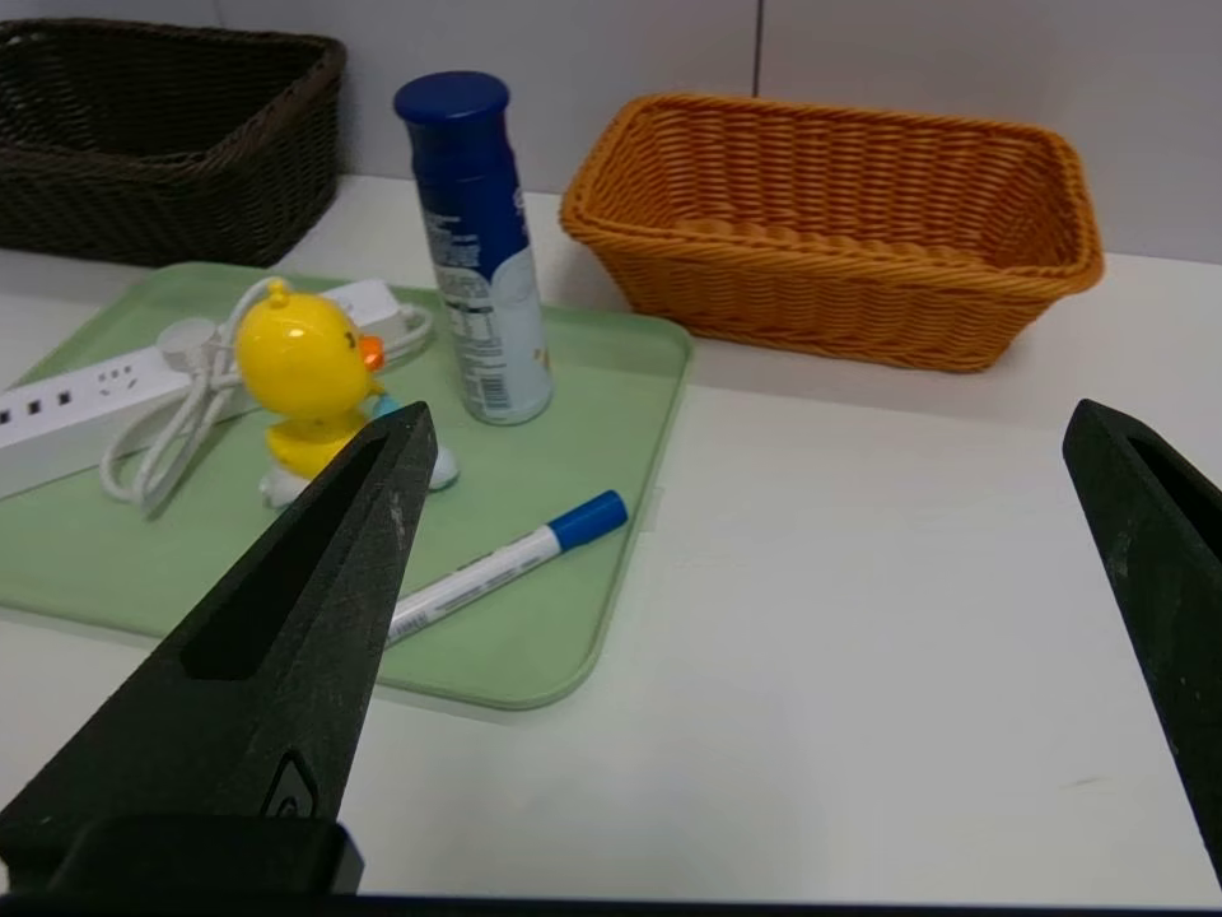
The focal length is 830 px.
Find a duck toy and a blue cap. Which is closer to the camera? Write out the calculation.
Duck toy: pixel (309, 364), depth ≈ 34.1 cm
Blue cap: pixel (593, 517), depth ≈ 39.5 cm
Comparison: 34.1 < 39.5
Answer: duck toy
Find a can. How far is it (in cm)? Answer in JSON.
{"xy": [451, 103], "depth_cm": 34.0}
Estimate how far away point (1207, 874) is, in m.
0.293
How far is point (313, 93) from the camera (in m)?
0.554
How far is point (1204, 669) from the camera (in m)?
0.084
